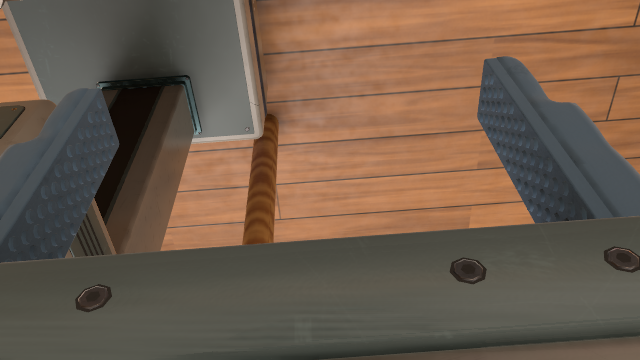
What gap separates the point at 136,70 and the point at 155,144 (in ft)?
0.804

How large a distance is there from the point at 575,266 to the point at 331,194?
4.846 feet

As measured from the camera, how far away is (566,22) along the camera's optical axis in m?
1.271

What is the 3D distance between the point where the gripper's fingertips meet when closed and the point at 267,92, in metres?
1.209

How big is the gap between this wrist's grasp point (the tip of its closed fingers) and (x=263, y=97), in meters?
1.032

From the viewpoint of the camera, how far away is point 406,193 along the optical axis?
1.557 meters

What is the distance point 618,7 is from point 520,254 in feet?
4.650

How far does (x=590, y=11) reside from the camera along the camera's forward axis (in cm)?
125.7

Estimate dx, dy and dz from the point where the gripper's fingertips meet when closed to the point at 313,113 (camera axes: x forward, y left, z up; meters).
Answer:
(1.227, 0.009, 0.148)

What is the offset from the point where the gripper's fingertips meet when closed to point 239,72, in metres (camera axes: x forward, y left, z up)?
(0.881, 0.149, 0.185)

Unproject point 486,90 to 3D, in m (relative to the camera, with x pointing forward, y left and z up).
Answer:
(0.153, -0.047, 0.025)

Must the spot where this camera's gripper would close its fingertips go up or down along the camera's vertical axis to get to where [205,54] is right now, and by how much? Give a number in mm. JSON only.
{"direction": "up", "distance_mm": 214}

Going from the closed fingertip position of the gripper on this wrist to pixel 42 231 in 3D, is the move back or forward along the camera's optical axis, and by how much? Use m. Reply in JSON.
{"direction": "back", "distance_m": 0.045}

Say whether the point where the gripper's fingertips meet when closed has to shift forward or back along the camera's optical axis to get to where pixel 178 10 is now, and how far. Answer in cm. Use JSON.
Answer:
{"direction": "forward", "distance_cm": 80.6}

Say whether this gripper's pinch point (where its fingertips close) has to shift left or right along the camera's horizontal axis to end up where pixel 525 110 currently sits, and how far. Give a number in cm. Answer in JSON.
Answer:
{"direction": "right", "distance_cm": 5.7}

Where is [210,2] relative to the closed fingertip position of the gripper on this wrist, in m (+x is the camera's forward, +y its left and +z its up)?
(0.799, 0.188, 0.294)

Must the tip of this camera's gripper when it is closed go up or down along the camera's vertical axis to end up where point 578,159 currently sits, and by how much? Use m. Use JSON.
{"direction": "down", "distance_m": 0.019}

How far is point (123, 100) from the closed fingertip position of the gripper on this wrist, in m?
0.914

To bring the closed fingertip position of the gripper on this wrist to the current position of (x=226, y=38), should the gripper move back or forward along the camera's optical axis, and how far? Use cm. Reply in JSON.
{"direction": "forward", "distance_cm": 84.0}

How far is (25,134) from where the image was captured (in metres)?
0.380
